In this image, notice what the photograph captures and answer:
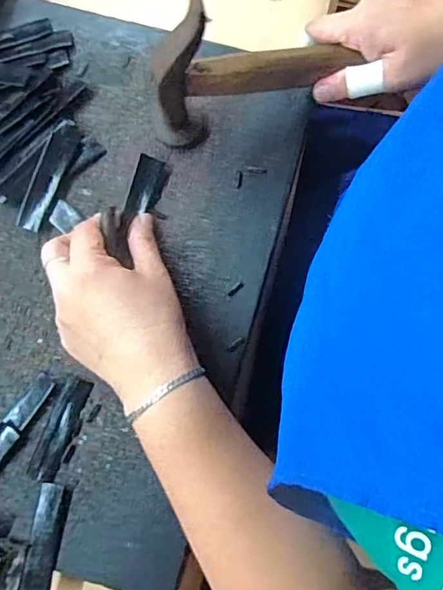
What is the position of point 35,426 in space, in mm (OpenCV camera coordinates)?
(-127, 90, 379)

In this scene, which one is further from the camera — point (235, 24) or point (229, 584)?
point (235, 24)

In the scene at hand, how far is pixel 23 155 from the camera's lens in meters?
0.39

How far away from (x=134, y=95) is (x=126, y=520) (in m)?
0.32

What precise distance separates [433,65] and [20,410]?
371mm

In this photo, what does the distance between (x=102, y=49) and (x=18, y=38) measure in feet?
0.23

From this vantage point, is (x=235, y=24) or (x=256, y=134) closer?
(x=256, y=134)

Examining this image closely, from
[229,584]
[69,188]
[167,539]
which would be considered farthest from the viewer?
[69,188]

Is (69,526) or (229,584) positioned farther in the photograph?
(69,526)

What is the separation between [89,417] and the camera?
37.7cm

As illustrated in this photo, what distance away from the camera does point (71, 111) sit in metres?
0.40

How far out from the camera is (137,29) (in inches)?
16.22

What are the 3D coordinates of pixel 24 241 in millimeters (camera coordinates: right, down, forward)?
(-146, -43, 398)

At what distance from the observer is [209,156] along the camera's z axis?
0.39 metres

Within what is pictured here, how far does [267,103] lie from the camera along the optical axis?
37.6 cm

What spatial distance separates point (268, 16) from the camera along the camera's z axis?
42.3 cm

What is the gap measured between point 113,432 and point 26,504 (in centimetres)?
7.3

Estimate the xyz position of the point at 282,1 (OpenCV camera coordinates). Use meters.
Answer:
(0.055, -0.262, 0.420)

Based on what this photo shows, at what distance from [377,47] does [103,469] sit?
347 millimetres

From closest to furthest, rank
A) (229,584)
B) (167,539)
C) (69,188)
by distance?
(229,584)
(167,539)
(69,188)

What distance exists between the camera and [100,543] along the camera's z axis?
0.37 m

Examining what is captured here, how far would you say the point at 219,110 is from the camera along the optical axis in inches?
15.25

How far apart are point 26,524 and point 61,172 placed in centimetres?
25.0
